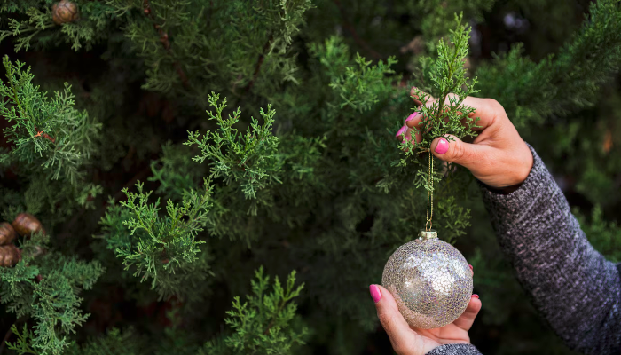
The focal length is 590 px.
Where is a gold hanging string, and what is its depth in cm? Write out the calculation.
Pixel: (430, 195)
Endpoints: (428, 230), (430, 149)
Size in pixels = √((430 − 428)² + (230 − 149)²) = 81 px
Actual size ≈ 8.1 cm
Depth = focal length × actual size ÷ size in pixels = 590 × 8.1 ÷ 81 = 59.0 cm
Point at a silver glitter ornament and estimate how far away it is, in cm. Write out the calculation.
Pixel: (428, 281)
Endpoints: (412, 240), (445, 324)
Size in pixels = √((445 − 412)² + (324 − 240)²) = 90 px
Actual size ≈ 7.5 cm
Depth = focal length × actual size ÷ size in pixels = 590 × 7.5 ÷ 90 = 49.2 cm
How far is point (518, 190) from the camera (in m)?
0.582
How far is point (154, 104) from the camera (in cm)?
69.7
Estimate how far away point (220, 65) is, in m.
0.588
